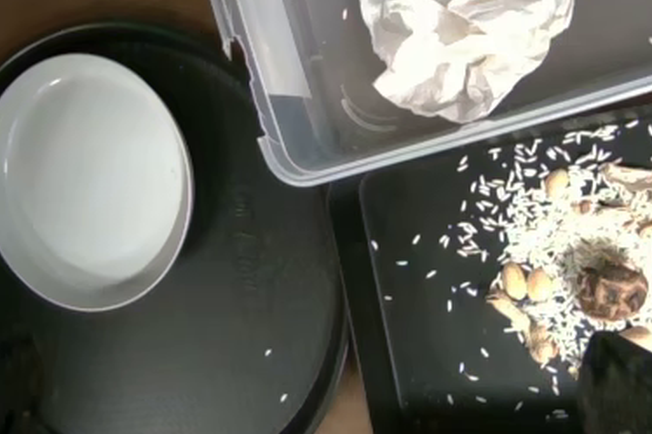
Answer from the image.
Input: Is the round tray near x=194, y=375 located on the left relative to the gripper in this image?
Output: yes
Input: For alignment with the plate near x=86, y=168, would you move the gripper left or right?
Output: Horizontally, the plate near x=86, y=168 is offset from the gripper to the left.
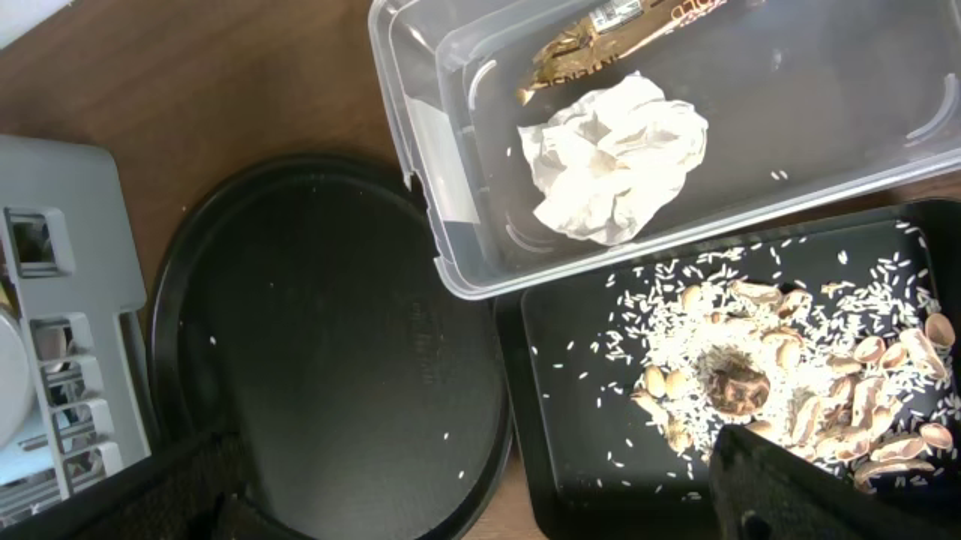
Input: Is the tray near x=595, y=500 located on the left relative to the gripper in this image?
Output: no
